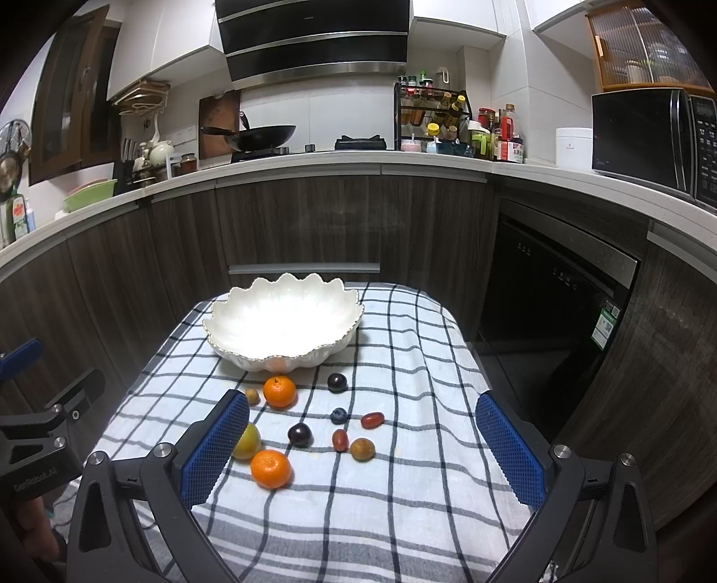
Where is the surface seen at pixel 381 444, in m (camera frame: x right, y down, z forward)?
(0.021, 0.160, 0.302)

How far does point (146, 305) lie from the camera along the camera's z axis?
90.8 centimetres

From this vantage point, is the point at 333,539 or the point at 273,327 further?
the point at 273,327

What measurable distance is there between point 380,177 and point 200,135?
116.8cm

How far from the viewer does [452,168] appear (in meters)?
0.77

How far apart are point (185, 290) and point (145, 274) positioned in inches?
8.01

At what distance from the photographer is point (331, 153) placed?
74.3cm

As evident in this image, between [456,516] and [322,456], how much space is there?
0.17 m

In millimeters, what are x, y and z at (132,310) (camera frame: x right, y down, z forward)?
(-921, -1, 818)

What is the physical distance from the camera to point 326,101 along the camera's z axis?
3.557 feet

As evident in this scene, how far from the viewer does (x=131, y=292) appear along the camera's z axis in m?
0.81

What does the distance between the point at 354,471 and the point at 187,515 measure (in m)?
0.27

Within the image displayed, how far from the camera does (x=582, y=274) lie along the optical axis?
1.370 feet

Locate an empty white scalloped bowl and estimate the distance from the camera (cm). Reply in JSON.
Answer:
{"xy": [282, 322], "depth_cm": 54.2}

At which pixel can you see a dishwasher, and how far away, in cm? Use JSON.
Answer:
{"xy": [555, 305], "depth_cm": 52.0}

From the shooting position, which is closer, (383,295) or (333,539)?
(333,539)

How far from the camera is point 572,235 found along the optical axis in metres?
0.43

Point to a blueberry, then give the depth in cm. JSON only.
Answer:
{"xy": [338, 416], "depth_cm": 33.0}

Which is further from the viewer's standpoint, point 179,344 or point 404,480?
point 179,344

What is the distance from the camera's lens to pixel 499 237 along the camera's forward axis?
806 mm
